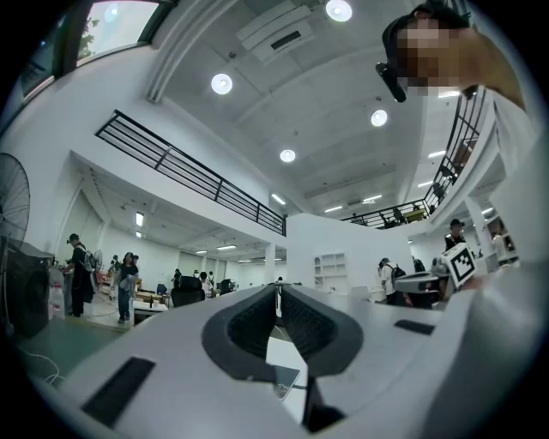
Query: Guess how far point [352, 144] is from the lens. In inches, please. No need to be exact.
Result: approx. 171 in
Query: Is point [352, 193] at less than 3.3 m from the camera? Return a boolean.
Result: false
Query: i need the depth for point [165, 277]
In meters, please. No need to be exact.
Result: approx. 4.90 m
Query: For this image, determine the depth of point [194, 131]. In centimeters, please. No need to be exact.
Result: approx. 291 cm
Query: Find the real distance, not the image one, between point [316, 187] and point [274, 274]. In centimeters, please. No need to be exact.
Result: approx. 526 cm
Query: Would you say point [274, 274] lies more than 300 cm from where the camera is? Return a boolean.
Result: true
